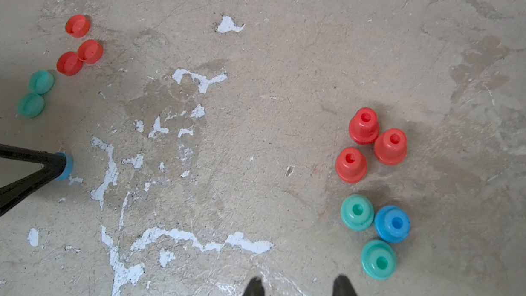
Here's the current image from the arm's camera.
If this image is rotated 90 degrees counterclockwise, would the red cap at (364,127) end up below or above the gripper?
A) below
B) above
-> B
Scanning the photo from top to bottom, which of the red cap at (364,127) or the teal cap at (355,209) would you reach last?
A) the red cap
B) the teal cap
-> B
